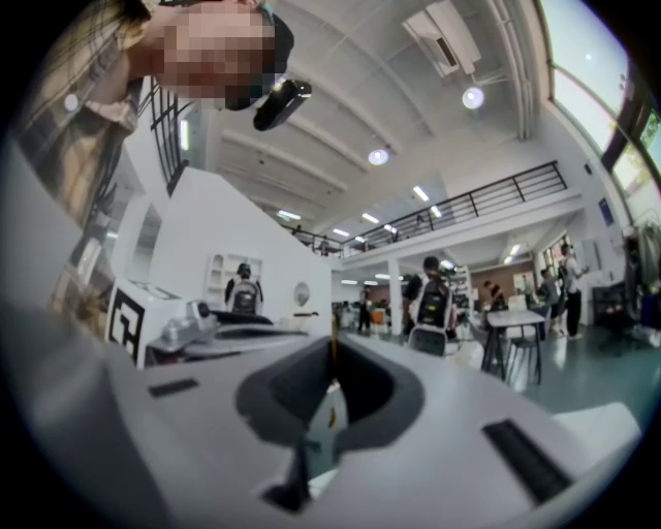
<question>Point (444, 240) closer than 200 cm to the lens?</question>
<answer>no</answer>
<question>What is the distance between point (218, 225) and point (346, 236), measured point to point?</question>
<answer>My estimate is 773 cm.</answer>
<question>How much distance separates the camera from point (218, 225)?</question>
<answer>Depth: 245 cm.</answer>
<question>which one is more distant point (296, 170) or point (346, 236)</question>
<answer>Point (346, 236) is deeper.</answer>
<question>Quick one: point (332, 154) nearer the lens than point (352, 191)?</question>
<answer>yes</answer>
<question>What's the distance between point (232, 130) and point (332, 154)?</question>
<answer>About 358 cm.</answer>
